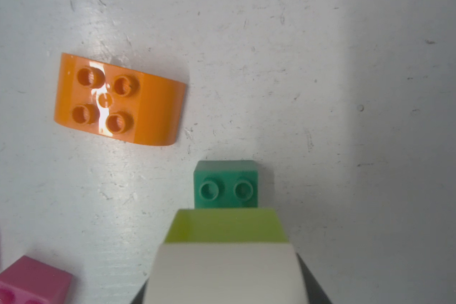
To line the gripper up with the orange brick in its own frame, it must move 1.9in up.
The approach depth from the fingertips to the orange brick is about 1.8in.
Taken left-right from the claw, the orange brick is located 1.9in to the left.
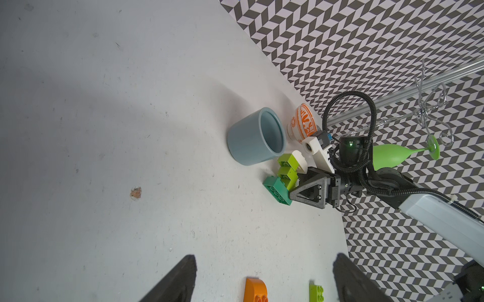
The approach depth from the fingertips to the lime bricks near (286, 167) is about 10.1in.
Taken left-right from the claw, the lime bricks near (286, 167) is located 2.6in to the right.
